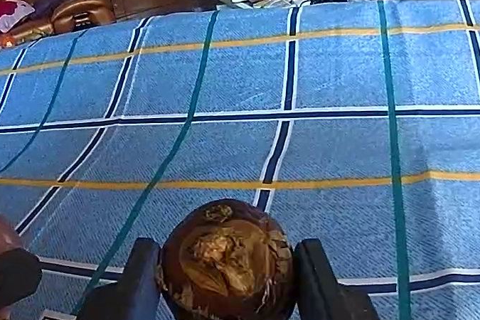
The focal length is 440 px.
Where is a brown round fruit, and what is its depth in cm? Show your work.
Position in the image: (225, 272)
Edges: (168, 304), (288, 244)
Size in the image = √((288 - 168)² + (304 - 244)²) = 134 px
Real size ≈ 3.5 cm
Distance from the camera = focal length × real size / size in the image = 440 × 3.5 / 134 = 11.5 cm
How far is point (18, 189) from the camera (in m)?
0.31
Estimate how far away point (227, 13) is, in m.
0.40
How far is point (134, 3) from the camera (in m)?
4.31
